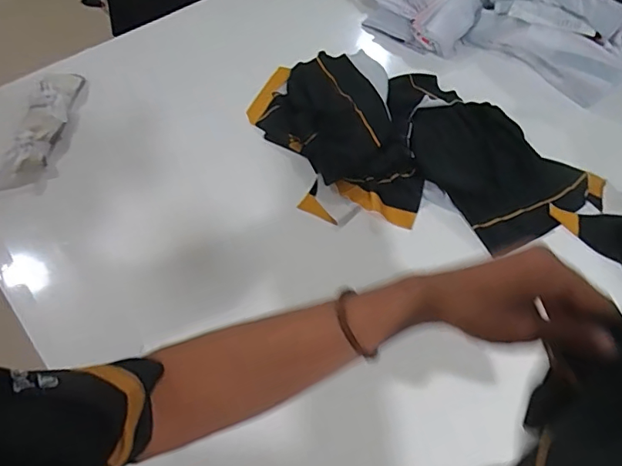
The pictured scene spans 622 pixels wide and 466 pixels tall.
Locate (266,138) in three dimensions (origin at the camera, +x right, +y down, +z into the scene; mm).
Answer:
(-82, -181, 942)

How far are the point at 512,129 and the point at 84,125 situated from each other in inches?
31.30

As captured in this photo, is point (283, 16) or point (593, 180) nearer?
point (593, 180)

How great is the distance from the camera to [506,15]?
0.943 m

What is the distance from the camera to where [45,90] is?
1.026m

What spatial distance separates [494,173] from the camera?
32.32 inches

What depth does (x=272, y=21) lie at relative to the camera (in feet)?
4.161

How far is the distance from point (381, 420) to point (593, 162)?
0.683m

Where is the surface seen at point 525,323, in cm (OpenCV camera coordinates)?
(14.4, 6.0, 32.7)

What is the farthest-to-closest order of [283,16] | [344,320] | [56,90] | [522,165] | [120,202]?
1. [283,16]
2. [56,90]
3. [120,202]
4. [522,165]
5. [344,320]

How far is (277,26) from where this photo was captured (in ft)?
4.184

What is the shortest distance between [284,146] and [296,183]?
96 mm

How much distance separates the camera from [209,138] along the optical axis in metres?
0.932

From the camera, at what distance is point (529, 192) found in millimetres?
807

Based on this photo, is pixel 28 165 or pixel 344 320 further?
pixel 28 165

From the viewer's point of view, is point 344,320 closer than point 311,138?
Yes

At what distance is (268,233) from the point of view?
85.2 centimetres

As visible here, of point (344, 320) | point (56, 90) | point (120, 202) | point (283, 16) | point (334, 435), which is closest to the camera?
point (344, 320)

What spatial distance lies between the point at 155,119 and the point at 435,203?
0.548m

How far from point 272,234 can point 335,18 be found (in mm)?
676

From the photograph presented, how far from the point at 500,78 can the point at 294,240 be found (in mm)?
570

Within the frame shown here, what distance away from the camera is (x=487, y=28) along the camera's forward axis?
39.32 inches

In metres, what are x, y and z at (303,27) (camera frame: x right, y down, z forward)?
(-0.019, -0.546, 1.281)
